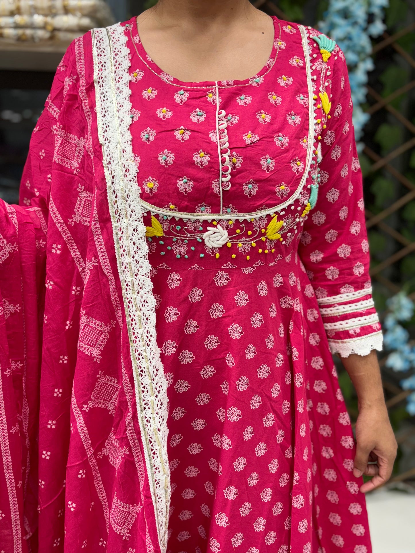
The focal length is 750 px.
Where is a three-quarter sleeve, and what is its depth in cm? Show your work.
Location: (339, 223)
Edges: (336, 46), (347, 355)
Size in pixels = sqrt((347 - 336)^2 + (355 - 46)^2) = 309 px
Real size ≈ 42.7 cm
Depth = focal length * real size / size in pixels = 750 * 42.7 / 309 = 103.6 cm
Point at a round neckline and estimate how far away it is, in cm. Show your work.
Location: (201, 84)
Edges: (131, 57), (272, 66)
Size in pixels = sqrt((272 - 131)^2 + (66 - 57)^2) = 141 px
Real size ≈ 17.8 cm
Depth = focal length * real size / size in pixels = 750 * 17.8 / 141 = 94.7 cm
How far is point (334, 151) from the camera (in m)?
0.992
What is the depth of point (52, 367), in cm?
96.3
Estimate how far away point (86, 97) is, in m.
0.940
